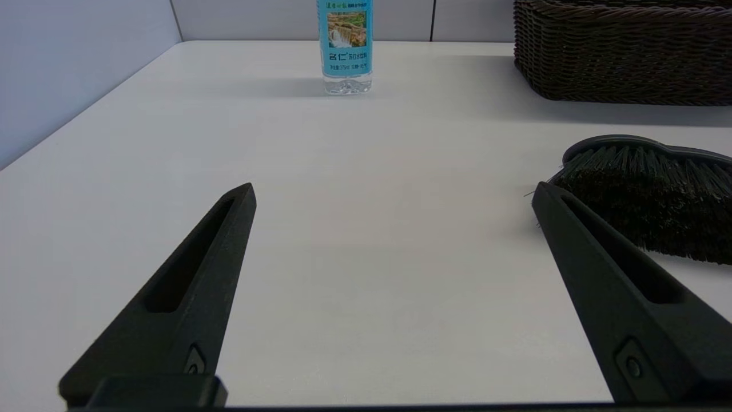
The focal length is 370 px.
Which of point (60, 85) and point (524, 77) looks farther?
point (524, 77)

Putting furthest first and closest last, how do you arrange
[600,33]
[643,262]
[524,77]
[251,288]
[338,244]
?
[524,77], [600,33], [338,244], [251,288], [643,262]

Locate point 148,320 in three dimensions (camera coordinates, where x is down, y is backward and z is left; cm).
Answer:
(2.1, -7.0, 4.3)

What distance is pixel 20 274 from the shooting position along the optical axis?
0.749 feet

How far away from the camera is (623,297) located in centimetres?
7.9

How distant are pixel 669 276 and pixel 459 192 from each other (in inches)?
8.39

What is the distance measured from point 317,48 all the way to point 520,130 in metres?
0.351

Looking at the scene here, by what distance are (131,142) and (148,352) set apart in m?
0.355

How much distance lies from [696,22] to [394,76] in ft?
0.993

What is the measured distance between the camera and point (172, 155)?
332mm

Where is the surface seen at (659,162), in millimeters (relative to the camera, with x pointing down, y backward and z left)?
(-32, -241, -190)

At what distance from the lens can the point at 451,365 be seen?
0.184m

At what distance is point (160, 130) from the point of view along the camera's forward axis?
368mm

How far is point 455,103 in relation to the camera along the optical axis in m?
0.417

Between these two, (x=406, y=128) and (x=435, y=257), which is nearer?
(x=435, y=257)

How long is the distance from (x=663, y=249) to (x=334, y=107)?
320mm

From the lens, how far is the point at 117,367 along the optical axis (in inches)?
2.43

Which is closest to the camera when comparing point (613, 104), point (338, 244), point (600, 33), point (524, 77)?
point (338, 244)

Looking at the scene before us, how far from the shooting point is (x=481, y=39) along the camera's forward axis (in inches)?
23.36

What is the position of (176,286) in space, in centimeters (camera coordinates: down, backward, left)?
(1.7, -8.2, 4.4)

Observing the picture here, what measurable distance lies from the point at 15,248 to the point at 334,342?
0.228m

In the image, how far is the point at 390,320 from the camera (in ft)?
0.669

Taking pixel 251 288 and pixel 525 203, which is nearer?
pixel 251 288
